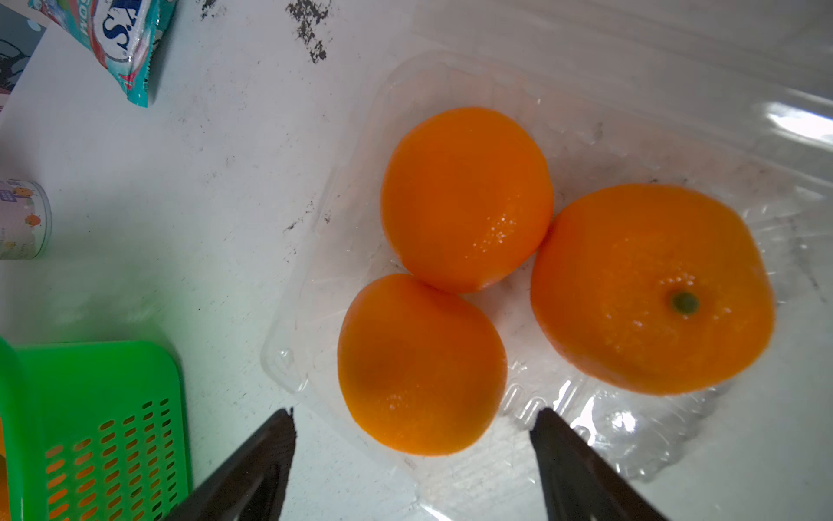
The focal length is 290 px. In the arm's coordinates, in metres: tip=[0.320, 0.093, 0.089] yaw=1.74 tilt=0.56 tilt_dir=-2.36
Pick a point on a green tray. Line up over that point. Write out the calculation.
Green tray: pixel (91, 400)
Where the gripper would land: (425, 408)
Error right in the picture ~ -0.208 m
Error up in the picture ~ -0.031 m (measured parallel to the ground, though from here the point appears above the landing spot)
Picture right, in the arm's axes = (cos(yaw), sin(yaw)) = (cos(1.74), sin(1.74)) = (-0.168, 0.986)
Picture up, in the arm's axes = (-sin(yaw), cos(yaw)) = (-0.986, -0.168)
Move = error right * picture right + error up * picture up = -0.208 * (-0.168, 0.986) + (-0.031) * (-0.986, -0.168) = (0.066, -0.200) m
Target = tip + move = (0.320, 0.093) + (0.066, -0.200) = (0.386, -0.107) m
Distance to move = sqrt(0.066**2 + (-0.200)**2) = 0.211 m
Already lined up (within 0.02 m)? 0.211 >= 0.02, so no
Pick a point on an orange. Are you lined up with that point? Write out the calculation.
Orange: pixel (467, 187)
Where the gripper would land: (425, 408)
Error right in the picture ~ 0.013 m
Error up in the picture ~ 0.075 m
Picture right, in the arm's axes = (cos(yaw), sin(yaw)) = (cos(1.74), sin(1.74)) = (-0.168, 0.986)
Picture up, in the arm's axes = (-sin(yaw), cos(yaw)) = (-0.986, -0.168)
Move = error right * picture right + error up * picture up = 0.013 * (-0.168, 0.986) + 0.075 * (-0.986, -0.168) = (-0.076, 0.000) m
Target = tip + move = (0.320, 0.093) + (-0.076, 0.000) = (0.244, 0.093) m
Distance to move = sqrt((-0.076)**2 + 0.000**2) = 0.076 m
Lined up (within 0.02 m)? 0.076 >= 0.02, so no
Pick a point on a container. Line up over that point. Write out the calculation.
Container: pixel (629, 111)
Where the gripper would land: (425, 408)
Error right in the picture ~ 0.081 m
Error up in the picture ~ 0.117 m
Picture right, in the arm's axes = (cos(yaw), sin(yaw)) = (cos(1.74), sin(1.74)) = (-0.168, 0.986)
Picture up, in the arm's axes = (-sin(yaw), cos(yaw)) = (-0.986, -0.168)
Move = error right * picture right + error up * picture up = 0.081 * (-0.168, 0.986) + 0.117 * (-0.986, -0.168) = (-0.129, 0.060) m
Target = tip + move = (0.320, 0.093) + (-0.129, 0.060) = (0.191, 0.153) m
Distance to move = sqrt((-0.129)**2 + 0.060**2) = 0.142 m
Already lined up (within 0.02 m)? 0.142 >= 0.02, so no
